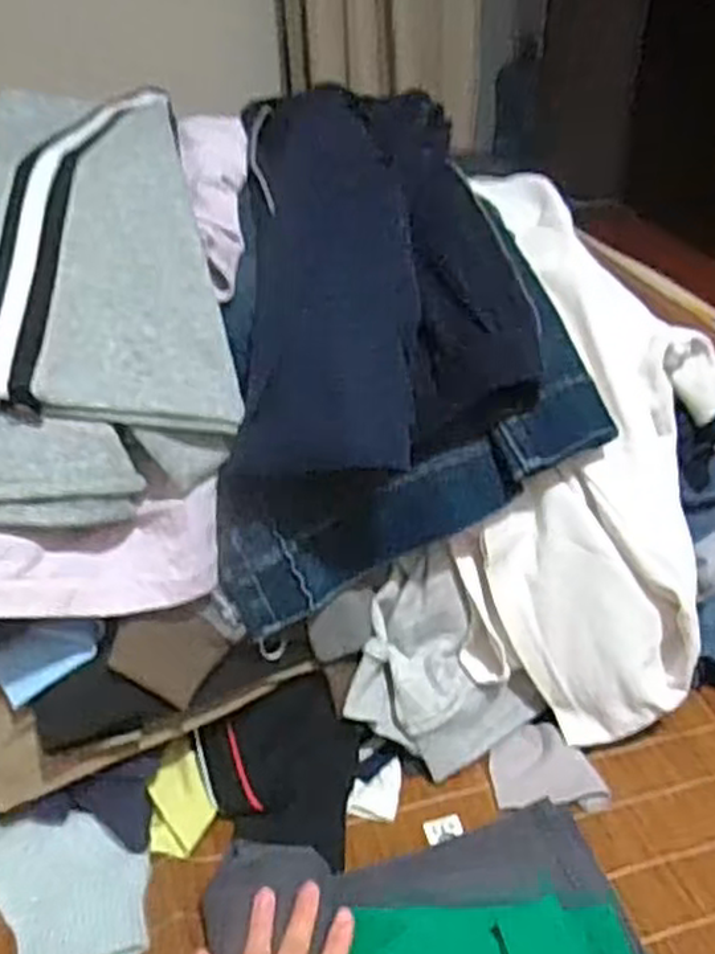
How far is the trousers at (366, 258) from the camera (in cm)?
65.2
